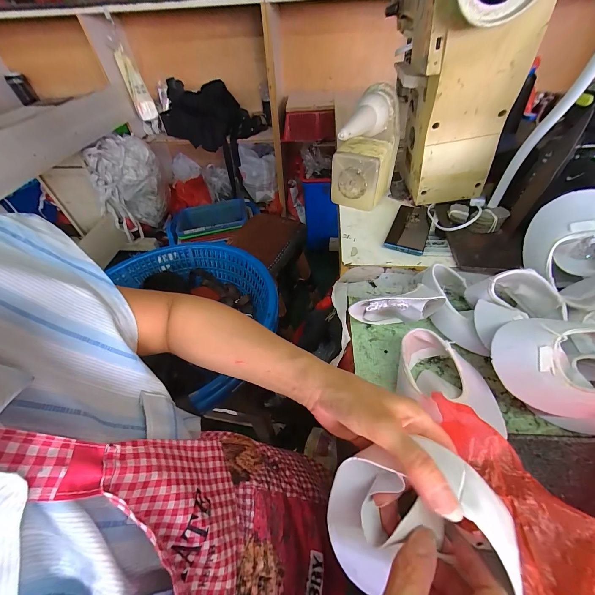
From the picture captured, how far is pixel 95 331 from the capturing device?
20.4 centimetres

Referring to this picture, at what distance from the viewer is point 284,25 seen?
1.46 meters

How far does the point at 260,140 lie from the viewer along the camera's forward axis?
163.4 cm

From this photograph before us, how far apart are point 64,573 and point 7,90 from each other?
2.68 meters

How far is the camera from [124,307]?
9.27 inches

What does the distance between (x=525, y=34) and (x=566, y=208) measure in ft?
0.82

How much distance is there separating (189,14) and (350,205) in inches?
78.22

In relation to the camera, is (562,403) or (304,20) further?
(304,20)

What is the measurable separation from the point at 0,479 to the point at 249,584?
24.4 centimetres

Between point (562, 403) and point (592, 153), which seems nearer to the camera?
point (562, 403)

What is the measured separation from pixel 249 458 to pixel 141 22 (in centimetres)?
252.8

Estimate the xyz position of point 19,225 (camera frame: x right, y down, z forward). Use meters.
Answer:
(-0.206, -0.053, 0.194)

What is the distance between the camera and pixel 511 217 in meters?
0.49

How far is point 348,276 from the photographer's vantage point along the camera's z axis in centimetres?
50.0

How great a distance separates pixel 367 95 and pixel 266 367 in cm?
56.8

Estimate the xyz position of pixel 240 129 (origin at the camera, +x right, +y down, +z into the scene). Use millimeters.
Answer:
(-357, -1051, 1650)

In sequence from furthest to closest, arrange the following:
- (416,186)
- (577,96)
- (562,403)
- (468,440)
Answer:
(416,186), (577,96), (562,403), (468,440)

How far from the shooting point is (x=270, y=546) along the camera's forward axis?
0.873ft

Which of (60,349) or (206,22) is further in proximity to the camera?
(206,22)

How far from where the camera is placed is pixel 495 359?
1.050 feet

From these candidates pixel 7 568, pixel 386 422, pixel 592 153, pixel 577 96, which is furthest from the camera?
pixel 592 153

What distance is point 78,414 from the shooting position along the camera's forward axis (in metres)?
0.17

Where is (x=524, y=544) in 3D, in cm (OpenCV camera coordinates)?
(17.1, 18.7, 19.9)
